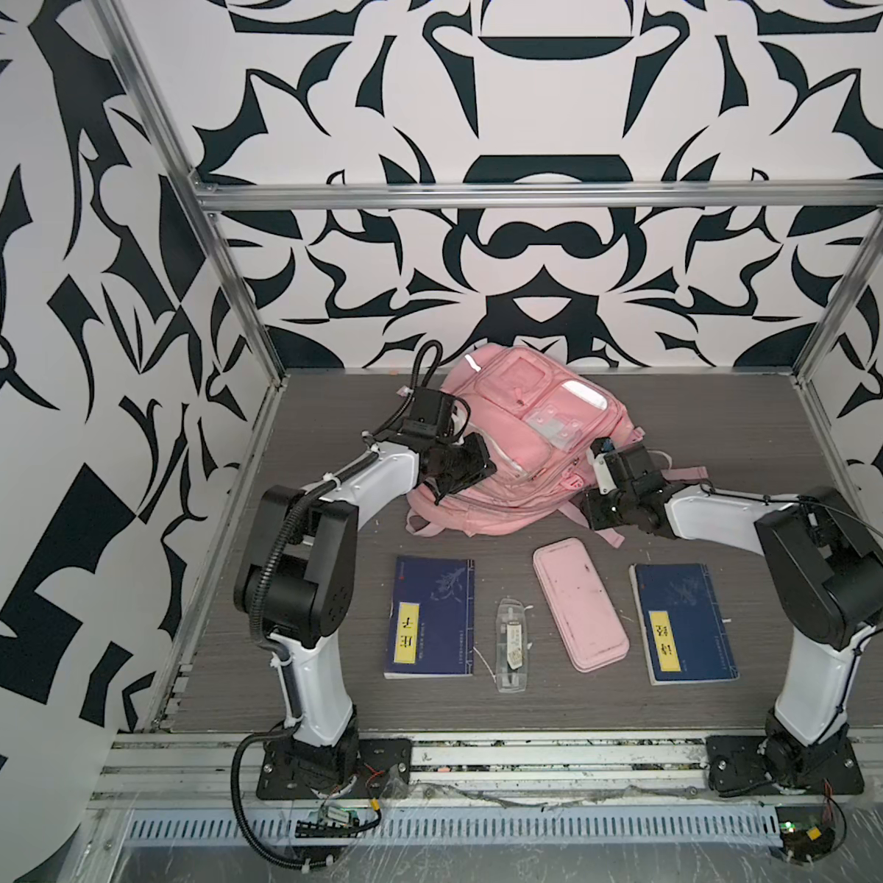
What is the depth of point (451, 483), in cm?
89.4
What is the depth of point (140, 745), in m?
0.785
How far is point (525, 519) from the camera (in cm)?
96.0
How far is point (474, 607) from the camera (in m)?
0.902
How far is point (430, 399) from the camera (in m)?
0.791
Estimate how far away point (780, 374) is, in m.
1.278
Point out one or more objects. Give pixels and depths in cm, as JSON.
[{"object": "clear plastic packet", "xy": [511, 612], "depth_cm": 88.6}, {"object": "pink pencil case", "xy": [594, 639], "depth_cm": 84.4}]
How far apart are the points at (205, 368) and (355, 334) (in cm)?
30.3
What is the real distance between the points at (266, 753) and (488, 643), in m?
0.334
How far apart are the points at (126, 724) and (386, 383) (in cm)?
74.3
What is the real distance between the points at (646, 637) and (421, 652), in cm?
34.4
